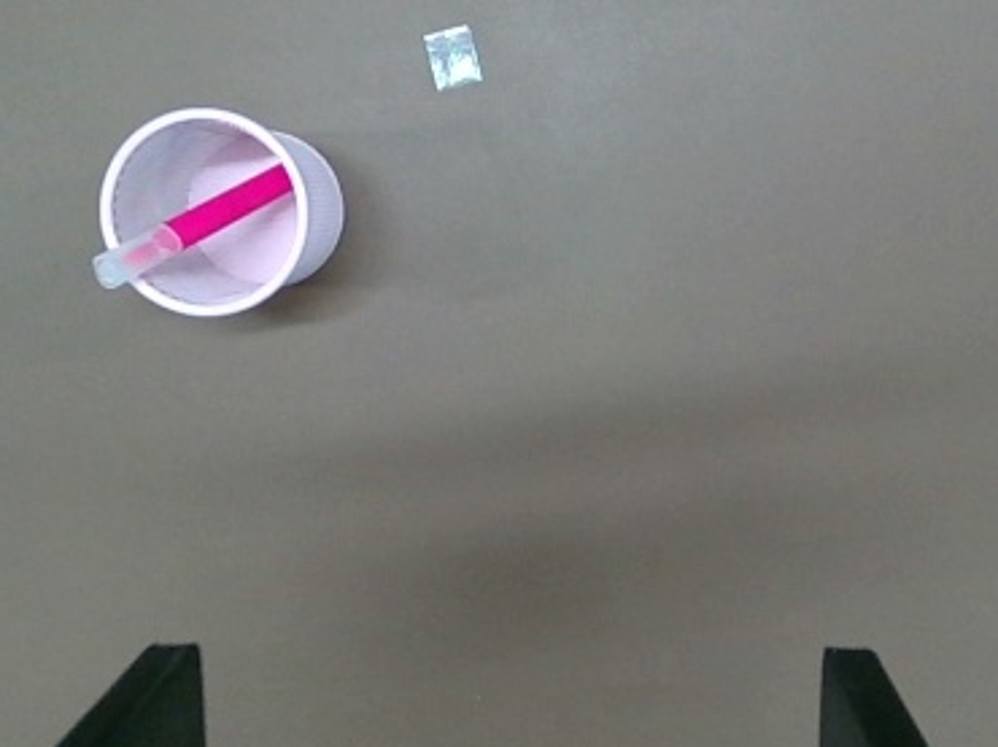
How big a vertical shift, in the end effector's frame, aims the gripper at the small pale scrap at pixel (451,49)? Give it in metres. Tell me briefly.
Answer: It's 0.145 metres up.
To grab the small pale scrap at pixel (451,49), do I steer left or right? Tell me briefly.
Answer: Left, I think.
From the camera's perspective on the wrist, up or down to point at the pink marker? Tell me briefly.
Answer: Go up.
